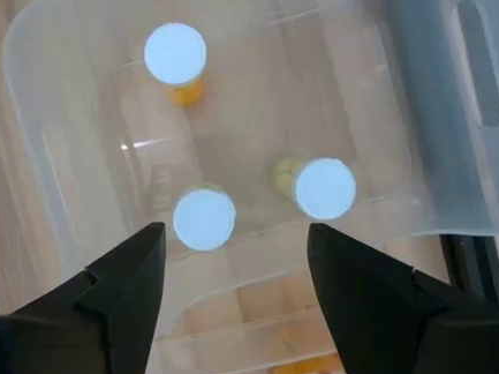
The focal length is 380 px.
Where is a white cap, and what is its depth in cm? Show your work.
Location: (176, 44)
Edges: (144, 54), (205, 54)
Size in pixels = 205 − 144 = 61 px
True size ≈ 2.5 cm
Depth = focal length × true size / size in pixels = 380 × 2.5 / 61 = 15.6 cm
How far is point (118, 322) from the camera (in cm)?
6.5
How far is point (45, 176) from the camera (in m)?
0.221
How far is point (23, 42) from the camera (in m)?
0.217
